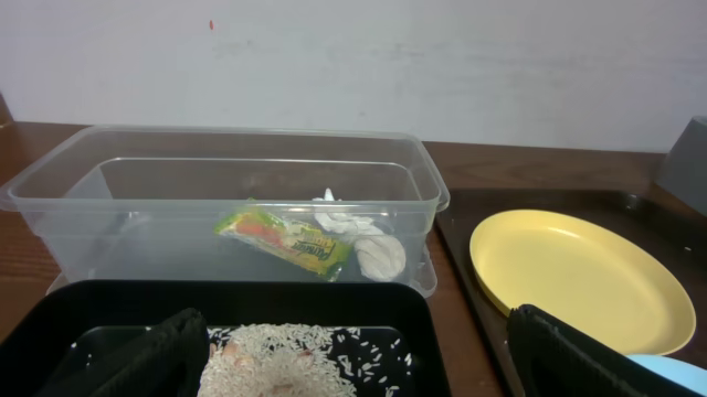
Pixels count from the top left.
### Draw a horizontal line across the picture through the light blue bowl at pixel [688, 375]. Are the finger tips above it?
yes

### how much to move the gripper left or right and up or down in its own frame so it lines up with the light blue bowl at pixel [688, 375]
right by 203 millimeters, then down by 120 millimeters

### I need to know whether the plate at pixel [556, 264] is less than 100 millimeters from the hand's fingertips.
no

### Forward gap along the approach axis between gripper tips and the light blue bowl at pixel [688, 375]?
77 millimeters

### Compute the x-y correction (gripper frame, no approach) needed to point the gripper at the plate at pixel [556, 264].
right by 201 millimeters, then down by 144 millimeters

